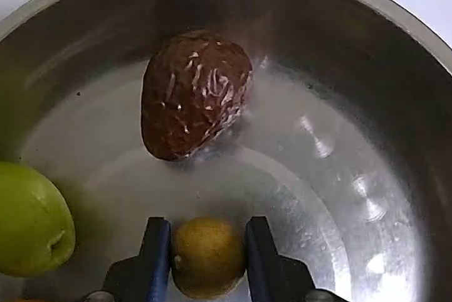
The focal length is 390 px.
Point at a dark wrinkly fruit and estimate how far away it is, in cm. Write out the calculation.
Location: (196, 82)
Edge pixels: (172, 160), (211, 32)
Span in pixels = √((211 - 172)² + (160 - 32)²) = 134 px
Actual span ≈ 4.3 cm
Distance = focal length × actual span / span in pixels = 390 × 4.3 / 134 = 12.5 cm
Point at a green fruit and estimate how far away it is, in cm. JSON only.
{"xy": [15, 218], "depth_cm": 11.0}
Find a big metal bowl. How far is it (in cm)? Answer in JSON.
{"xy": [380, 164], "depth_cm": 12.6}
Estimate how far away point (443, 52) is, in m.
0.102
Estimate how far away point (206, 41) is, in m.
0.117
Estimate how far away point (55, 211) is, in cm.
11.6
